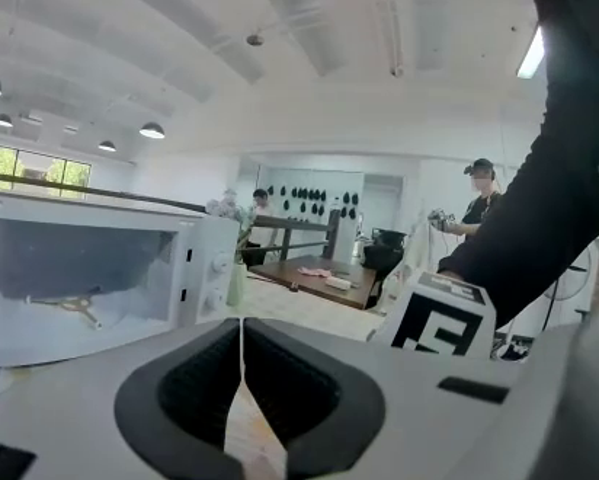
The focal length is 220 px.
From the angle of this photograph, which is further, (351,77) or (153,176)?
(153,176)

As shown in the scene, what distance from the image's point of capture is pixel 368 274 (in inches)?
66.65

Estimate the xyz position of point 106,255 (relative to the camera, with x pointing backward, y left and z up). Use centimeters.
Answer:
(-38.0, 43.4, -4.8)

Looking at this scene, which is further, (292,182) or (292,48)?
(292,182)

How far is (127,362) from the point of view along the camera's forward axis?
0.184 ft

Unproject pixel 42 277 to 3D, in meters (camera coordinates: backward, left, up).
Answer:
(-0.249, 0.496, -0.096)

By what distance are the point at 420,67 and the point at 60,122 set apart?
7606 mm

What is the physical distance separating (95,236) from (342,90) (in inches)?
155.04

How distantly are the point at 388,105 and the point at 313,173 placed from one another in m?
2.456

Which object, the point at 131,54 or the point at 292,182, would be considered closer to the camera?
the point at 131,54

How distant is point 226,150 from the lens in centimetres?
409.3

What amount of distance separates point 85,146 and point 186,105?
9.873 ft

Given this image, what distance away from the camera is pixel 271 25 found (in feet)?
7.012

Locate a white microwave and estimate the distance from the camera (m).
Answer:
(90, 275), 0.350 m

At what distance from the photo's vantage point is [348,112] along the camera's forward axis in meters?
3.222

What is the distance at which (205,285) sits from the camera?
384mm

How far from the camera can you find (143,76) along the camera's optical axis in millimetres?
2815

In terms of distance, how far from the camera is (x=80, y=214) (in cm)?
18.2
